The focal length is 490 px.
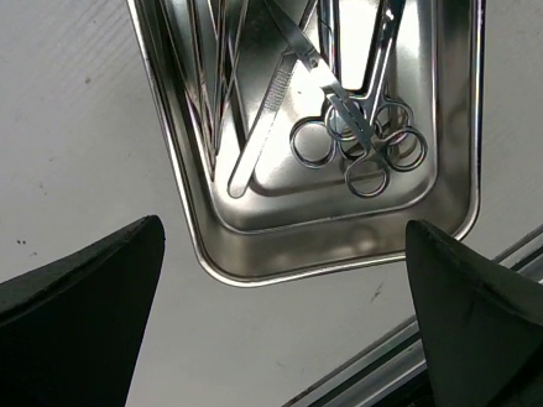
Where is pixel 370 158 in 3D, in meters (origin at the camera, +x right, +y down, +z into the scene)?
(0.059, -0.027, 0.287)

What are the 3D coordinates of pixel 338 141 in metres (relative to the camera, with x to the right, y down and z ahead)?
(0.039, -0.036, 0.281)

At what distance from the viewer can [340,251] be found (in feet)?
0.946

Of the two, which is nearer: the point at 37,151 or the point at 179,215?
the point at 37,151

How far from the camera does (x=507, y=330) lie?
0.246 ft

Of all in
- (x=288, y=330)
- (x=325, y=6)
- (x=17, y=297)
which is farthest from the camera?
(x=288, y=330)

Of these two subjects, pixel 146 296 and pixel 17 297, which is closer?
pixel 17 297

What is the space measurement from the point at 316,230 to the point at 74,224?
0.146 m

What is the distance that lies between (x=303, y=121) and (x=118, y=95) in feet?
0.336

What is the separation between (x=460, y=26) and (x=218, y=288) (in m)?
0.218

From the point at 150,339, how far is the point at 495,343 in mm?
301

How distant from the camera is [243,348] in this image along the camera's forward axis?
35.9 cm

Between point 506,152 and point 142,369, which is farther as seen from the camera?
point 142,369

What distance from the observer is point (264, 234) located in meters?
0.309

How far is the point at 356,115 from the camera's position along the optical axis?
0.885ft

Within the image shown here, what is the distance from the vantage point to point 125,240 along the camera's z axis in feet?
0.402

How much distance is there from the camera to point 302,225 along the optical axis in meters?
0.308

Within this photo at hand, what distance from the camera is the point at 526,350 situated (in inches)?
2.71

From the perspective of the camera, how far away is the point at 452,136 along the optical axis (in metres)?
0.278

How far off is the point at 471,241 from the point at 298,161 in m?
0.139

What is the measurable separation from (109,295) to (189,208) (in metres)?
0.141

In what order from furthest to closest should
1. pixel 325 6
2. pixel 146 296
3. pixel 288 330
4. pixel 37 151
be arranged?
pixel 288 330 > pixel 37 151 > pixel 325 6 > pixel 146 296

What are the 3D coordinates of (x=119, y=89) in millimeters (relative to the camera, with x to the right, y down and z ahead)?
(-82, -61, 263)
